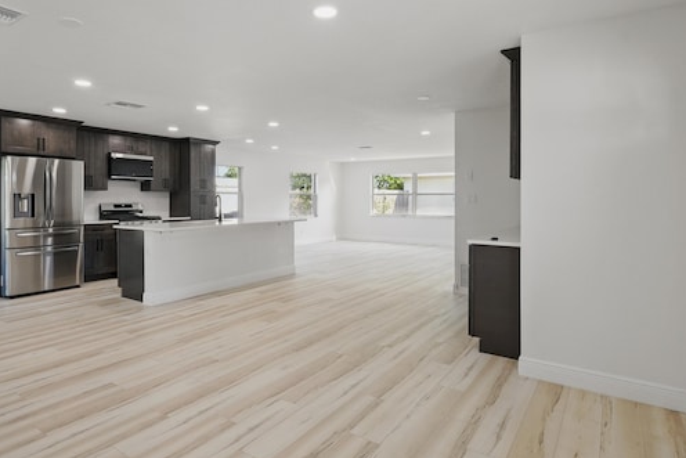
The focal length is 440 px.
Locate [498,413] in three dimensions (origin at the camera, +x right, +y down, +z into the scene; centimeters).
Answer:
(91, 108, 273)

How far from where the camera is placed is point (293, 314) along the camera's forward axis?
479 centimetres

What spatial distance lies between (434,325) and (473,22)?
2.80 metres

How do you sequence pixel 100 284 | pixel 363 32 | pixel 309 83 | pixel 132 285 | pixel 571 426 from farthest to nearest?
1. pixel 100 284
2. pixel 132 285
3. pixel 309 83
4. pixel 363 32
5. pixel 571 426

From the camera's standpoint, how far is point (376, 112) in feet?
19.5

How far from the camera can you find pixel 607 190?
117 inches

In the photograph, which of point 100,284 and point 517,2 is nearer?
point 517,2

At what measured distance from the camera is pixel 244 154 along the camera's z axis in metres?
10.3

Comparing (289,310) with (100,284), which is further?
(100,284)

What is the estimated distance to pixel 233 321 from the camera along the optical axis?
4.47 m

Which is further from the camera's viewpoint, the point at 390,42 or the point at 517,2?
the point at 390,42

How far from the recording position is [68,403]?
2617 millimetres

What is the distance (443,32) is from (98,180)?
6100 mm

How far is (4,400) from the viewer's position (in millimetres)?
2620

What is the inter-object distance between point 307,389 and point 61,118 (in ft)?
18.0

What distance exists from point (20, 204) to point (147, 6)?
14.2ft

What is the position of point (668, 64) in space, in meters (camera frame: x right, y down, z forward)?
(1.98, -1.02, 2.79)

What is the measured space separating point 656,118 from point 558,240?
3.08ft

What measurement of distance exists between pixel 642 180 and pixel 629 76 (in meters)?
0.66

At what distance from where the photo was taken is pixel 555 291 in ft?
10.4

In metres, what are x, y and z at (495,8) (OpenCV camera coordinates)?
(0.95, -1.38, 2.75)

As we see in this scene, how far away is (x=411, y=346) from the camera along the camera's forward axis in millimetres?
3842

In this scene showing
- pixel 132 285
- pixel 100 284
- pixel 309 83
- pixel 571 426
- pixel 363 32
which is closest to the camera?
pixel 571 426
